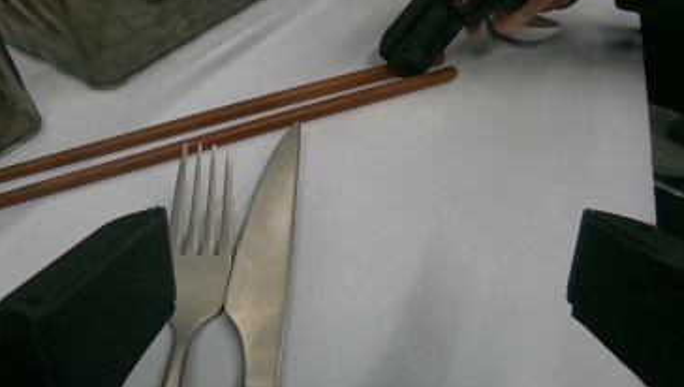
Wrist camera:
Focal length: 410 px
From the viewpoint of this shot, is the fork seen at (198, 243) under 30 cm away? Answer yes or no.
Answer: Yes
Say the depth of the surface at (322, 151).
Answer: The depth is 19.5 cm.
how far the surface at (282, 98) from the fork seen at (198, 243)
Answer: I'd say 9.3 cm.
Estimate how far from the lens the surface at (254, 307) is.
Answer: Somewhere near 13.7 cm.
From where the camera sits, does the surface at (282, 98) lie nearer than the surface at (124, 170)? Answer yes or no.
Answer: No
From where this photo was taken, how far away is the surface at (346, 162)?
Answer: Depth: 19.3 cm.
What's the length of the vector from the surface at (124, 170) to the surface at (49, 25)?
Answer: Looks like 8.1 cm.
